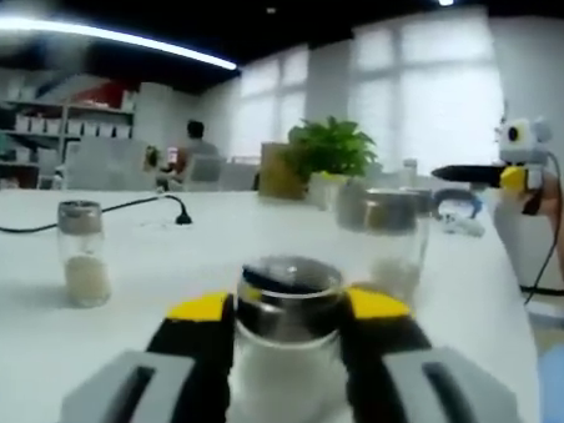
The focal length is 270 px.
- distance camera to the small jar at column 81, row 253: 0.18 m
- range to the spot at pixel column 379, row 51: 2.36 m
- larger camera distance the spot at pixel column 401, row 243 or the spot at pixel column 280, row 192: The spot at pixel column 280, row 192
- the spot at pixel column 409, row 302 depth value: 0.24 m
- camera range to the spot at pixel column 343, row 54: 2.69 m
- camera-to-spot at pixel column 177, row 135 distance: 4.91 m
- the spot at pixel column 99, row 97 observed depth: 3.70 m
